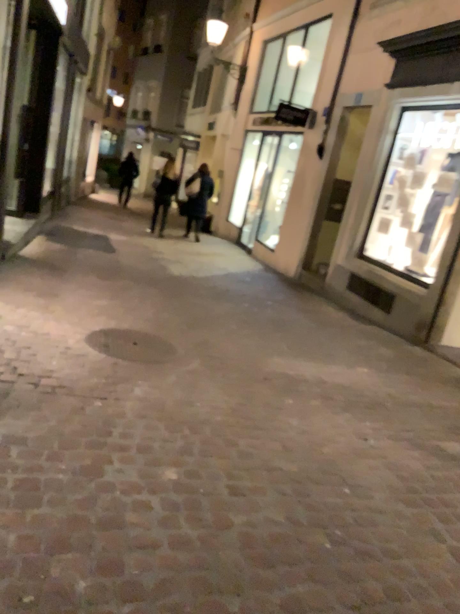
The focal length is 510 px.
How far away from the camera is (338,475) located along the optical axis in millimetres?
2459

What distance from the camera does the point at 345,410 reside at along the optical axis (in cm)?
331

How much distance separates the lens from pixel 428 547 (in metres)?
2.07

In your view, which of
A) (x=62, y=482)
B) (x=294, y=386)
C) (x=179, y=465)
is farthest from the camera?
(x=294, y=386)

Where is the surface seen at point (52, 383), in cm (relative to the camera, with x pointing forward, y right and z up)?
(276, -95, -45)

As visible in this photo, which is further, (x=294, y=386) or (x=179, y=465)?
(x=294, y=386)

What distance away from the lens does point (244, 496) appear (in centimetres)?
213

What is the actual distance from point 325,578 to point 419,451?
137cm

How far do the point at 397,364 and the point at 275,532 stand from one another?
2.90 metres

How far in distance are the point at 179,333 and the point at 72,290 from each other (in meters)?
1.18

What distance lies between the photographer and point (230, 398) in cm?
311

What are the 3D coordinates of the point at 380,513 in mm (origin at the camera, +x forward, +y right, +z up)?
(2213, 654, -916)

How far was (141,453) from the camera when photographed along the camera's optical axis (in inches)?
89.7

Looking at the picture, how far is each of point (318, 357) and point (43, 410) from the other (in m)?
2.48

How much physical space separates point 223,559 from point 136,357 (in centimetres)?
185

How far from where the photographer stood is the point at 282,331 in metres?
4.91

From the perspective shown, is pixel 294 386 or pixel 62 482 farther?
pixel 294 386

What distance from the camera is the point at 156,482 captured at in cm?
210

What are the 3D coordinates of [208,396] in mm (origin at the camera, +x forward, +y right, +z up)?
(3076, -124, -571)

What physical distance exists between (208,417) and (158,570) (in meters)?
1.17

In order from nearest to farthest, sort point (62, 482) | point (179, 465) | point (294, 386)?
point (62, 482) → point (179, 465) → point (294, 386)

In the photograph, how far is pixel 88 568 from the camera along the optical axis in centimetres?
159
